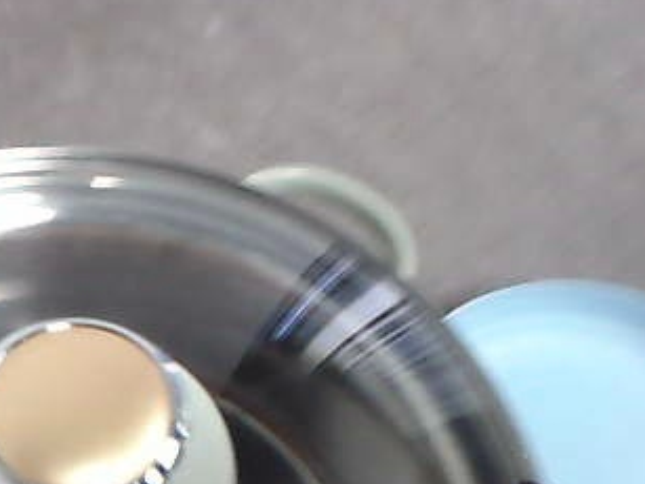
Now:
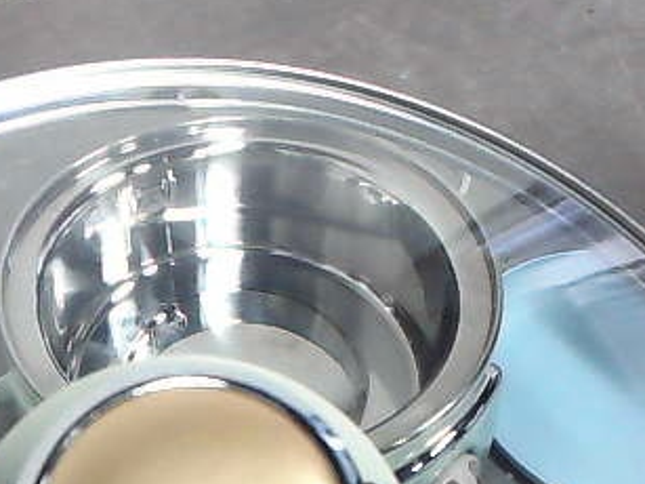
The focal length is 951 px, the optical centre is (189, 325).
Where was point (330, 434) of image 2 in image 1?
moved
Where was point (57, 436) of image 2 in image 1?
moved
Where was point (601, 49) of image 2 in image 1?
out of view
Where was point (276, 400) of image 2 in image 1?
moved
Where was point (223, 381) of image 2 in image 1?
moved
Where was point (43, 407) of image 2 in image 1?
moved
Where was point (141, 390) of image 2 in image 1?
moved
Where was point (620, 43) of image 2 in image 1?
out of view
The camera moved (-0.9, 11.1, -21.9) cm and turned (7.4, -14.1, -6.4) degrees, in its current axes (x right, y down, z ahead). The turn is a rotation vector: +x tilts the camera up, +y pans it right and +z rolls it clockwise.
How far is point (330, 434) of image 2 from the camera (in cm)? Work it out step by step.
Same point in image 1: it moved, so can't triangulate
Estimated depth ~ 11.6 cm
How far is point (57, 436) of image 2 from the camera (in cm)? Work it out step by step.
Same point in image 1: it moved, so can't triangulate
Estimated depth ~ 11.5 cm
